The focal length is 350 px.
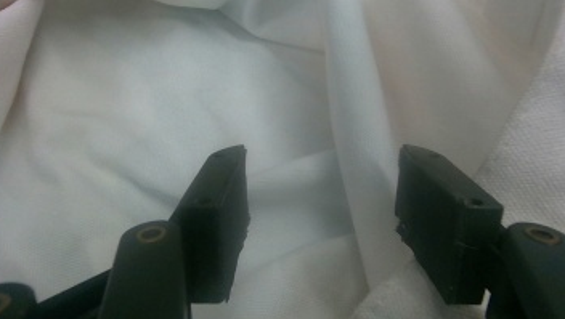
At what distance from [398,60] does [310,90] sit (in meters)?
0.05

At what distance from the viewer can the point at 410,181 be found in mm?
89

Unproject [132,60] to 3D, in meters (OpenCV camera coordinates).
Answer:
(-0.079, -0.052, 0.183)

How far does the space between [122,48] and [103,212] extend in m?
0.09

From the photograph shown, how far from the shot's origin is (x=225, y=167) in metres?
0.09

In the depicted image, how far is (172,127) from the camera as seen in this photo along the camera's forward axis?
0.17 m

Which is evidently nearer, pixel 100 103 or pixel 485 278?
pixel 485 278

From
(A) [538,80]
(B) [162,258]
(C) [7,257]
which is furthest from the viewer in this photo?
(C) [7,257]

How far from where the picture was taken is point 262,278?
0.14 m

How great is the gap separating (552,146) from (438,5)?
0.217ft

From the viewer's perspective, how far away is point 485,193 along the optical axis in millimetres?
72

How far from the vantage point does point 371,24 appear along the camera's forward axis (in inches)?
5.68

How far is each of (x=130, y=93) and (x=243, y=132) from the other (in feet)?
0.20

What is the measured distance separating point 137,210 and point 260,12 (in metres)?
0.12

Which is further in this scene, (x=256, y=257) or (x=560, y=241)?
(x=256, y=257)

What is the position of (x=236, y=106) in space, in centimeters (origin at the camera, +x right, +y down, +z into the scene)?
(-2.2, -2.6, 17.3)

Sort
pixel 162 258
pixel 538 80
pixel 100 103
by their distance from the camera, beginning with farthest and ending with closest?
1. pixel 100 103
2. pixel 538 80
3. pixel 162 258

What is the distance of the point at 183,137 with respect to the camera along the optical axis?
6.40 inches

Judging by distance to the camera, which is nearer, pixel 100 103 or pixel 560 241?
pixel 560 241

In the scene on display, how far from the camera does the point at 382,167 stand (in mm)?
105

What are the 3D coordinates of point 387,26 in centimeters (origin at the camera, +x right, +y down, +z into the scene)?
(4.3, -5.4, 14.0)

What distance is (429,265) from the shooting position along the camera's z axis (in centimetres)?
8.1

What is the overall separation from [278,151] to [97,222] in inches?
3.23
